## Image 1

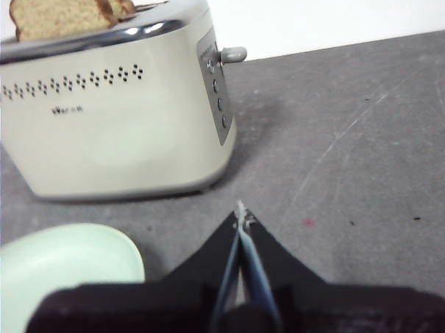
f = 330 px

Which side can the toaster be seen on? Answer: left
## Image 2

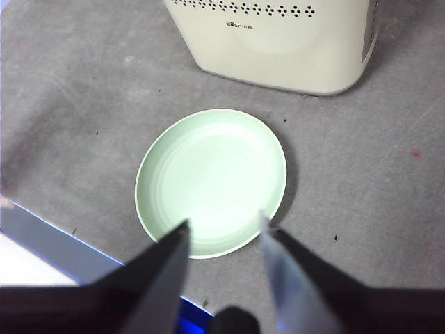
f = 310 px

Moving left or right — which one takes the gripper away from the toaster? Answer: left
